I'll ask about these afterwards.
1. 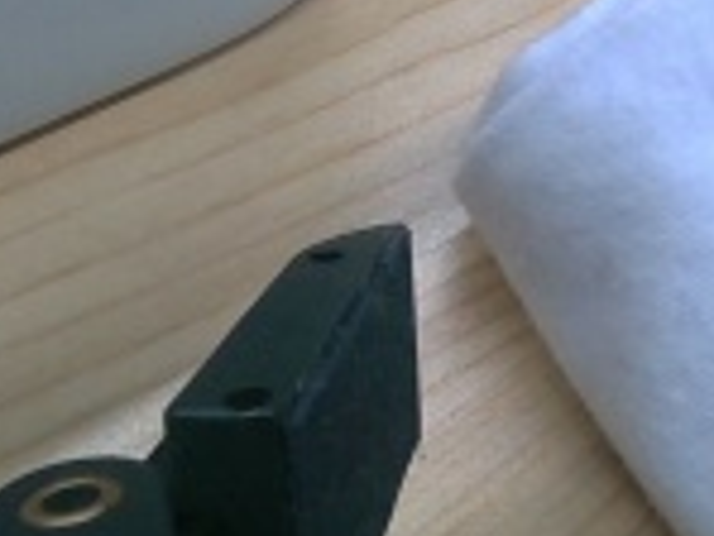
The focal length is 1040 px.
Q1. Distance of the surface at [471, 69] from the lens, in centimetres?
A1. 25.2 cm

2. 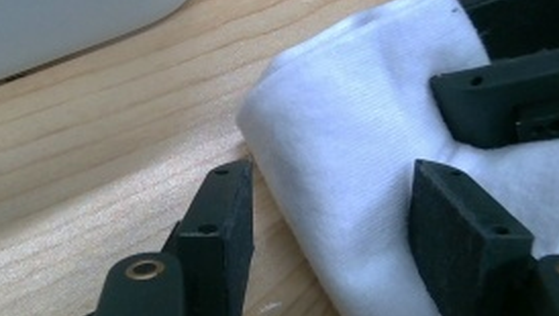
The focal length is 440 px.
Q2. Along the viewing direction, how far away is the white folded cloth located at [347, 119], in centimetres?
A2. 14.6 cm

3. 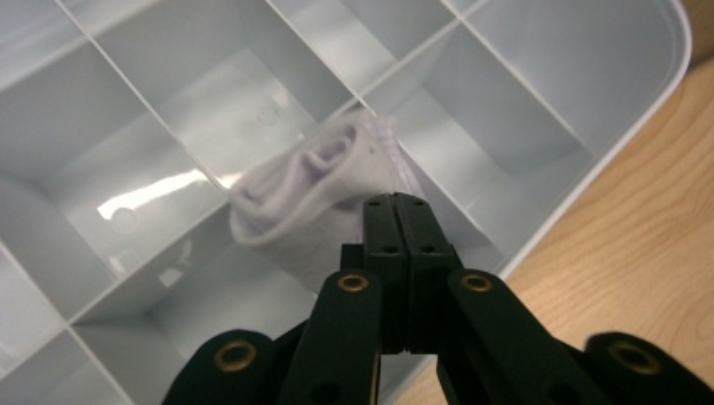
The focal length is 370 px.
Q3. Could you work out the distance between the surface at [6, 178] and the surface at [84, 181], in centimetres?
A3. 3.3 cm

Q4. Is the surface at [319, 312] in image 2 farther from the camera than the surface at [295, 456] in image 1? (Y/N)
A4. Y

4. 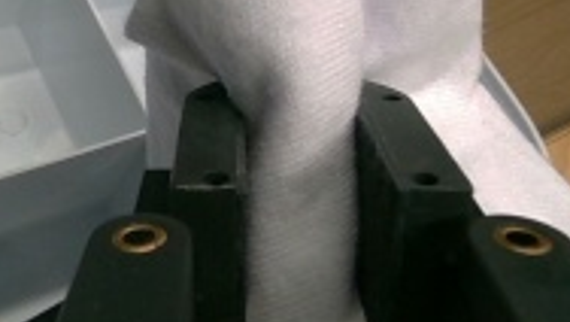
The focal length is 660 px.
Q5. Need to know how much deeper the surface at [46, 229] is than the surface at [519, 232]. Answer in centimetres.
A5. 16.8 cm

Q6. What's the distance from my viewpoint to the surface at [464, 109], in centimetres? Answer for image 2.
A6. 14.6 cm

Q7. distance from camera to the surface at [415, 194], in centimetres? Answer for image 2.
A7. 11.8 cm

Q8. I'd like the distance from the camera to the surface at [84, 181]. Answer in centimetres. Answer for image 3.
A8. 20.9 cm

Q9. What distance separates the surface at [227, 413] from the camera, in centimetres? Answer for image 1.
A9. 7.7 cm

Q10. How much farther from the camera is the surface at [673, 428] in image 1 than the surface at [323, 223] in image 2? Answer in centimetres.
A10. 4.6 cm

